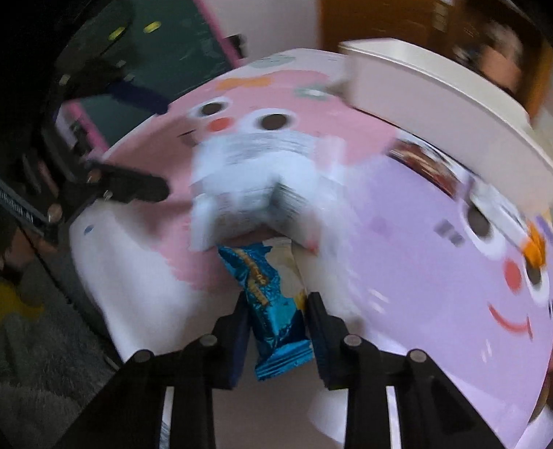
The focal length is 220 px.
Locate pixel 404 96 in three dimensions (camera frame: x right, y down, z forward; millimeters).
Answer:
(136, -141, 182)

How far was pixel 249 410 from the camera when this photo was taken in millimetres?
93

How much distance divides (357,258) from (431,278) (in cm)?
5.9

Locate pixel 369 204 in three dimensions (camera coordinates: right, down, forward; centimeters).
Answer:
(7.3, -1.7, 16.4)

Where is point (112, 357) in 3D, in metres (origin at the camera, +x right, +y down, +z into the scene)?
(-0.124, 0.096, 0.110)

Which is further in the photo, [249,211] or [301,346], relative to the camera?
[249,211]

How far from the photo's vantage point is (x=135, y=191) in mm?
98

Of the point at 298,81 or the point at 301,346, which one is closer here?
the point at 301,346

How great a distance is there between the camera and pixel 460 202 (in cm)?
15.7

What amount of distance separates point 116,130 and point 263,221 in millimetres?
538

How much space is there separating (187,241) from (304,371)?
12.3 centimetres

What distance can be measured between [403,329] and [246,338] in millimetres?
96

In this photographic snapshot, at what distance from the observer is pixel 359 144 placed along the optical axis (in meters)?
0.206

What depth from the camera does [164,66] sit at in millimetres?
446

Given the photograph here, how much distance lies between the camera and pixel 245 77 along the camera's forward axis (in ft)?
1.152

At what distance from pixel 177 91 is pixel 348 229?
0.616 m

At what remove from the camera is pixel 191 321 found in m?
0.127

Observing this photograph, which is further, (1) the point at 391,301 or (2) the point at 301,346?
(1) the point at 391,301

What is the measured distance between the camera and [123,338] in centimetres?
11.9

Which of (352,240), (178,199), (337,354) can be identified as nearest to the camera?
(337,354)

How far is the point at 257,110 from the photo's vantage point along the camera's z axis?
26.3 cm

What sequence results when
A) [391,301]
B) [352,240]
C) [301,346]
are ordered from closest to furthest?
[301,346]
[391,301]
[352,240]

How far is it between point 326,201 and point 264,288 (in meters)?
0.097
